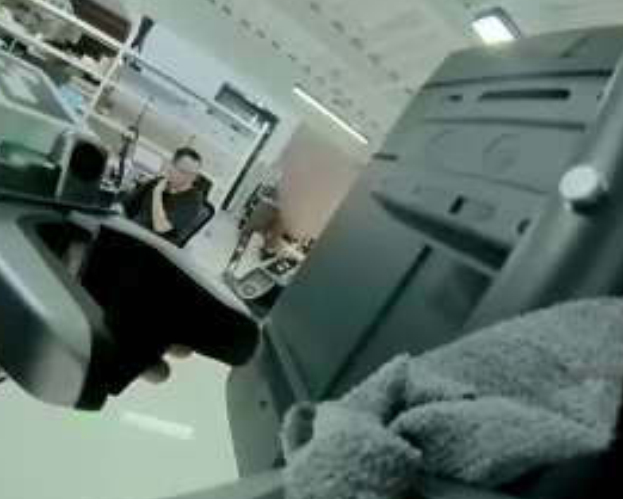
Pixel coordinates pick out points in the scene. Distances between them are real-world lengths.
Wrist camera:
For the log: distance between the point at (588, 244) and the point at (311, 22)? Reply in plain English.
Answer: Close to 365.0 centimeters.
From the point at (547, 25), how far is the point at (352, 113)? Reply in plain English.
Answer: 321.6 centimeters
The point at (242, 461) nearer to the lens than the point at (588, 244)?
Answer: no
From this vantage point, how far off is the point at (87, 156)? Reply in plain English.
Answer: 17.3 centimeters.
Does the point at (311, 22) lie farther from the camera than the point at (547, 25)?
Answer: yes
